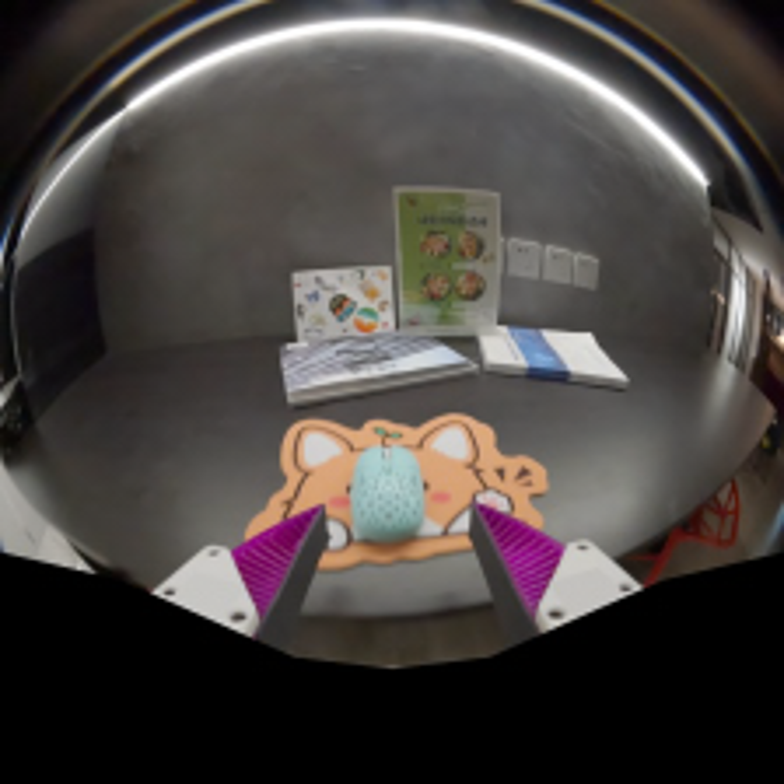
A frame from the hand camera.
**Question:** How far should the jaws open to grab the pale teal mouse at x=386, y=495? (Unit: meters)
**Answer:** 0.054 meters

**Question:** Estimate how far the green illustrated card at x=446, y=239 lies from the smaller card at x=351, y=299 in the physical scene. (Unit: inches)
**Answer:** 9.1 inches

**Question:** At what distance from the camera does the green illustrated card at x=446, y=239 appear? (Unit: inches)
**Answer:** 21.3 inches

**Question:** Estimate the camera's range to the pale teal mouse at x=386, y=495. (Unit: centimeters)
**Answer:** 22.0 centimeters

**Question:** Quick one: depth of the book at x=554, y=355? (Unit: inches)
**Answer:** 20.9 inches

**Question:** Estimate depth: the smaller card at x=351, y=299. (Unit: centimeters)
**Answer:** 62.3 centimeters

